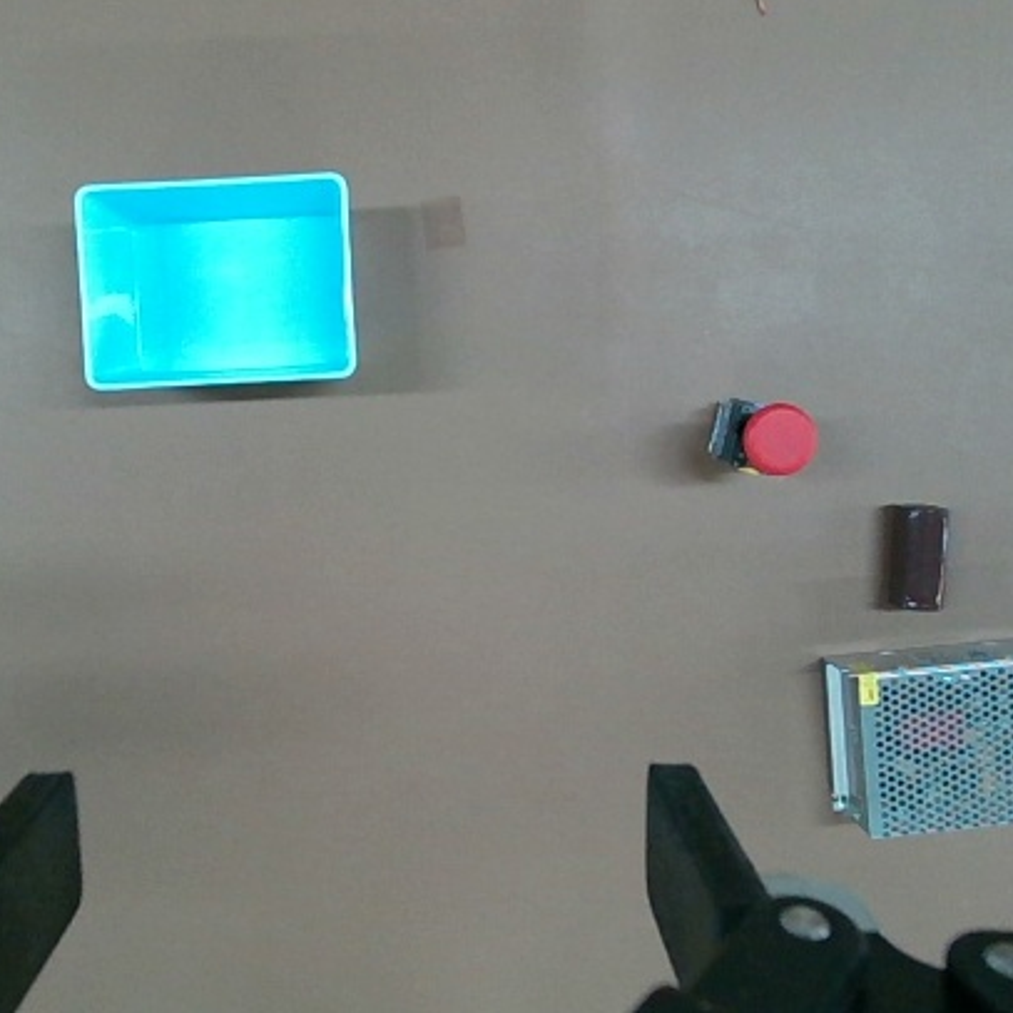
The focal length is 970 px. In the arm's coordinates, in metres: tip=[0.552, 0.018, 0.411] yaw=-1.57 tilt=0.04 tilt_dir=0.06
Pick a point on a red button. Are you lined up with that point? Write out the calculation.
Red button: at (782, 434)
Spot straight below the gripper: (414, 495)
Error right in the image ~ 0.200 m
Error up in the image ~ 0.037 m
Image right, in the arm's axes = (cos(yaw), sin(yaw)) = (cos(-1.57), sin(-1.57)) = (0.001, -1.000)
Image up, in the arm's axes = (-sin(yaw), cos(yaw)) = (1.000, 0.001)
Move = error right * image right + error up * image up = 0.200 * (0.001, -1.000) + 0.037 * (1.000, 0.001) = (0.037, -0.200) m
New position = tip + move = (0.552, 0.018) + (0.037, -0.200) = (0.589, -0.182) m
Distance to move = sqrt(0.037**2 + (-0.200)**2) = 0.203 m
Lined up (within 0.02 m)? 0.203 >= 0.02, so no
